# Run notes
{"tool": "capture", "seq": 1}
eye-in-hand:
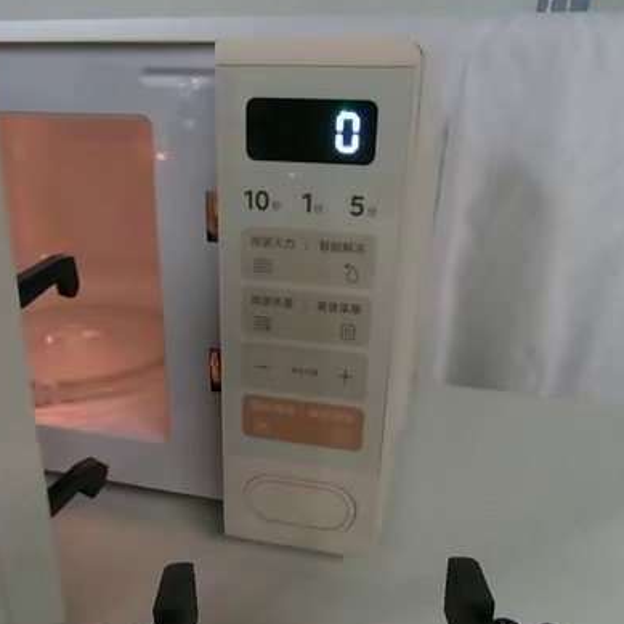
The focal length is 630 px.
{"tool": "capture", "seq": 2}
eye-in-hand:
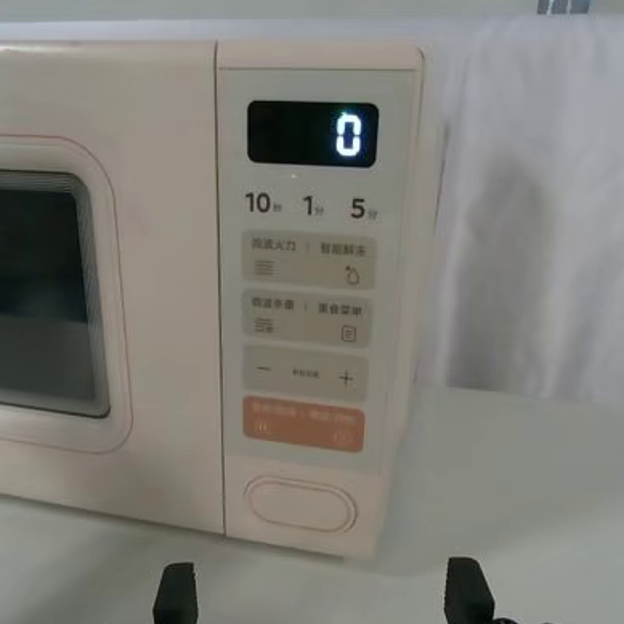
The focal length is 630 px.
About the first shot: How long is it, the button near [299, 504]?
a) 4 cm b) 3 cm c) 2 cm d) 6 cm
d
